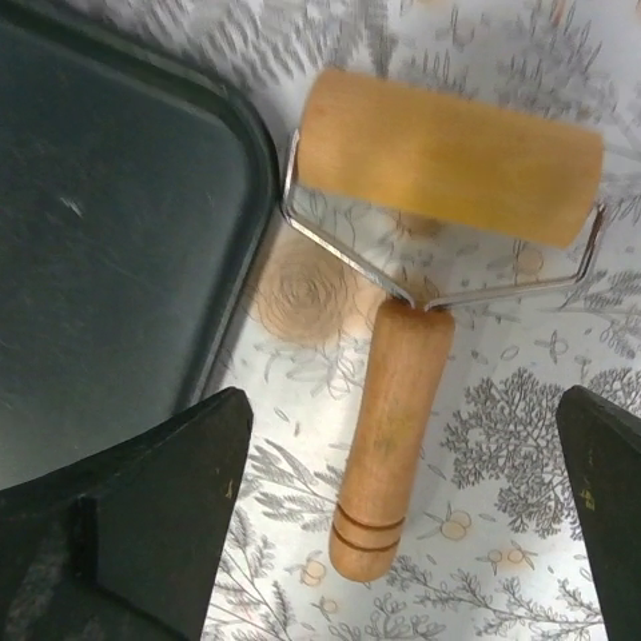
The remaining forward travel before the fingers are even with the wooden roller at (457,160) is 74 millimeters.
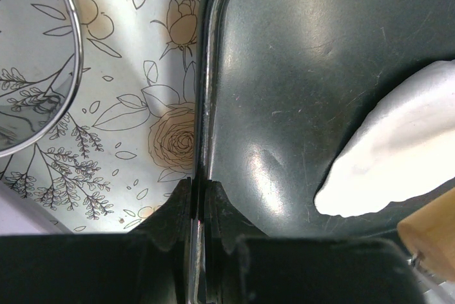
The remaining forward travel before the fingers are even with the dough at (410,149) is 40 millimeters.
